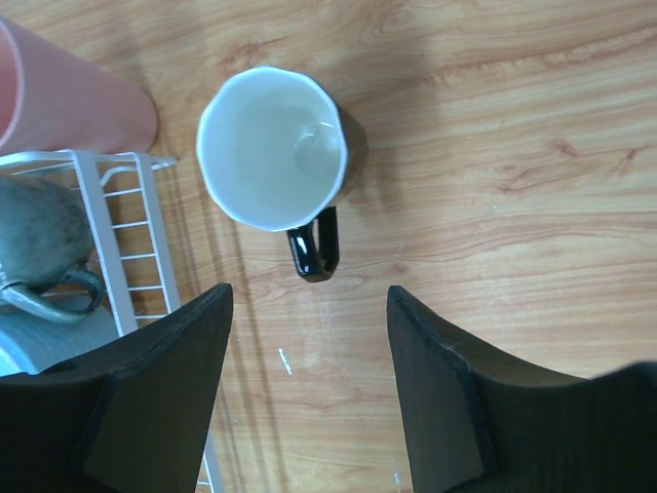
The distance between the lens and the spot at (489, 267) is 29.6 cm.
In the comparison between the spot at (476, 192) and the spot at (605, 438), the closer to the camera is the spot at (605, 438).
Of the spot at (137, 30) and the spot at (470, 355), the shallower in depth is the spot at (470, 355).
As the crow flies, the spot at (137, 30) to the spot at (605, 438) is 40.5 cm.
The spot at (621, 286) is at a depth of 27.4 cm.
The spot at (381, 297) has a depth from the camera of 32.4 cm.
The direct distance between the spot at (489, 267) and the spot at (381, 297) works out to 8.5 cm.
